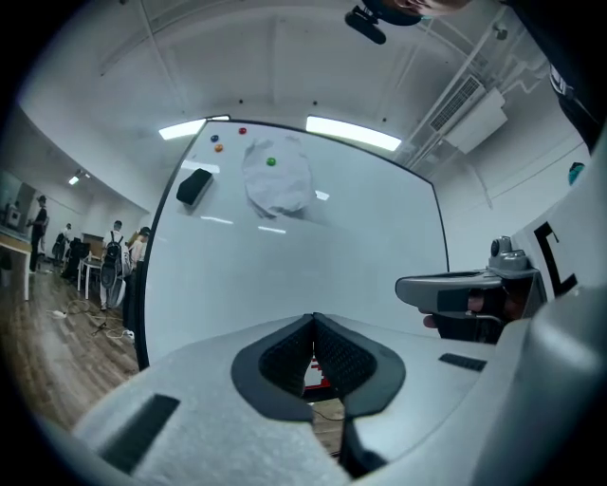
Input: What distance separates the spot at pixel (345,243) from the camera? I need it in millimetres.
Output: 432 mm
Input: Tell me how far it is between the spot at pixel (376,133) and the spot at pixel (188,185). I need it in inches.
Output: 77.6 in
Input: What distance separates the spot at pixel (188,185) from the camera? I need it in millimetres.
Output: 314 mm
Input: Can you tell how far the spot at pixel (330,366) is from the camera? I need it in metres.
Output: 0.078 m
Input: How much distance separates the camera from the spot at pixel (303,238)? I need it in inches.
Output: 15.8 in
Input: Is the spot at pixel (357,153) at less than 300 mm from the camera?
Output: No
